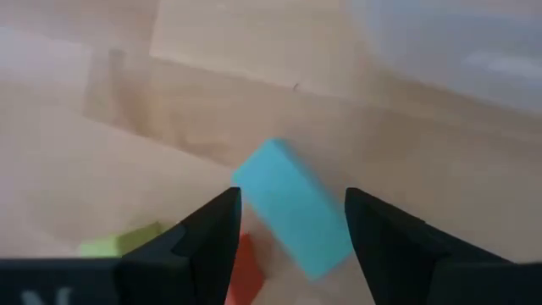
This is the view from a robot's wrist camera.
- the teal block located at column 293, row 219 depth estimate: 5 in
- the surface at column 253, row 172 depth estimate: 5 in
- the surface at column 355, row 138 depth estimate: 5 in
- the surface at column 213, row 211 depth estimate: 3 in
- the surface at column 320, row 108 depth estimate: 5 in
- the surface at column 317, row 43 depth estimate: 5 in
